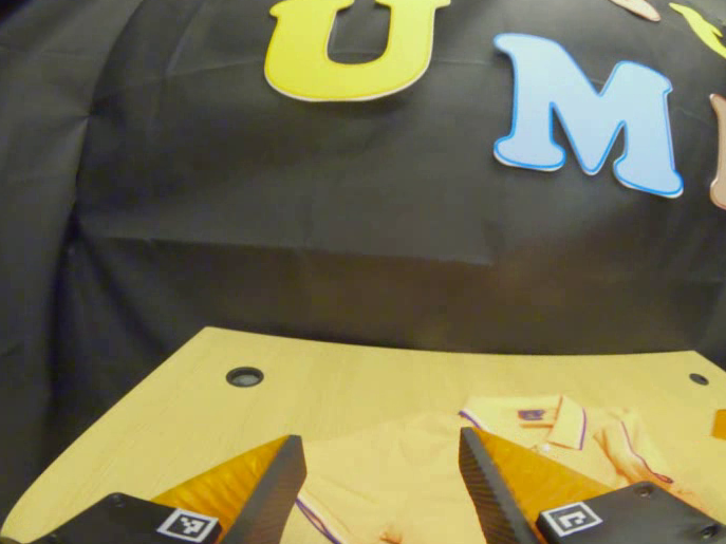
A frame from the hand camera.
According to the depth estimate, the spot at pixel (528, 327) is 0.53 meters from the camera.
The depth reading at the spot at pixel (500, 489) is 0.08 meters.
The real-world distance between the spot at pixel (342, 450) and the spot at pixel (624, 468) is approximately 0.32 meters.
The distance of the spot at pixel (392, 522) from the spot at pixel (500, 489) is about 0.21 meters.
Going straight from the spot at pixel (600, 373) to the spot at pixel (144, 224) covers 0.91 meters.
